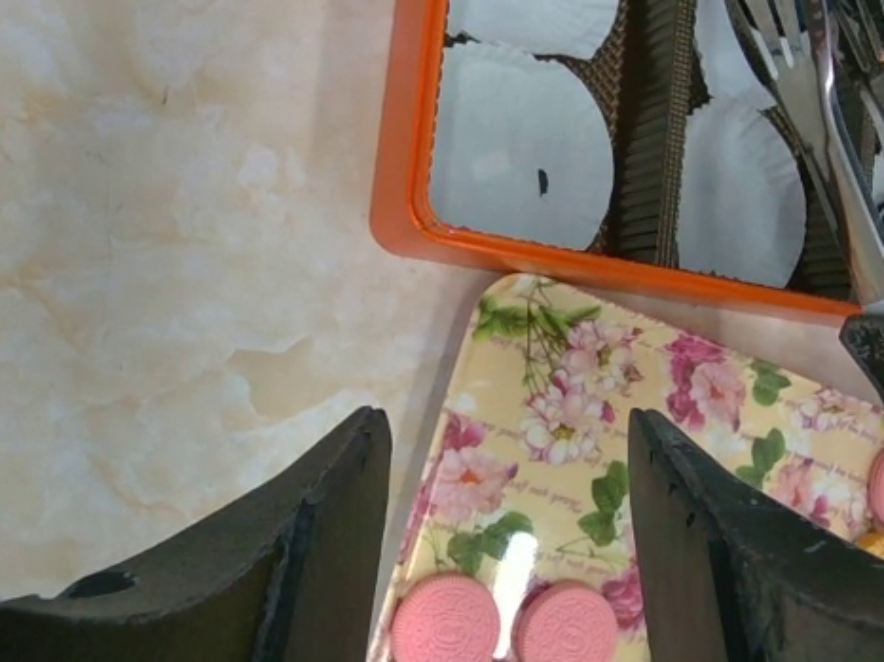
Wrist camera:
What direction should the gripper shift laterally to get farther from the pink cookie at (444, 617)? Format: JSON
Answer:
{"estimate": "right"}
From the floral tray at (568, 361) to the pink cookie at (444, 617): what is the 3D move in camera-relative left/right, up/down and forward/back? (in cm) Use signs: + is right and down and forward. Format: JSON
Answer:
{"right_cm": -5.0, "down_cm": 9.9, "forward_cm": -3.1}
